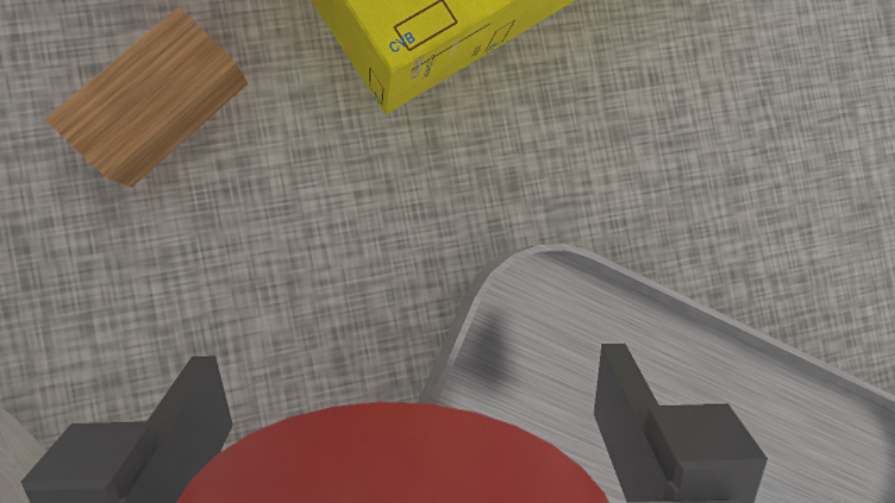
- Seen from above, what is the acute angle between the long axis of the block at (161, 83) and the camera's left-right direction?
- Approx. 46 deg
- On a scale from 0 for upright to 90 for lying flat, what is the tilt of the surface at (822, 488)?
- Approx. 90 deg
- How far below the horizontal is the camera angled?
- Approx. 81 deg
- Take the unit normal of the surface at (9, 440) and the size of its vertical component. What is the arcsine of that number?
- Approx. 9 deg
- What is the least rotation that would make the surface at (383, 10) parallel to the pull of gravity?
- Approx. 90 deg
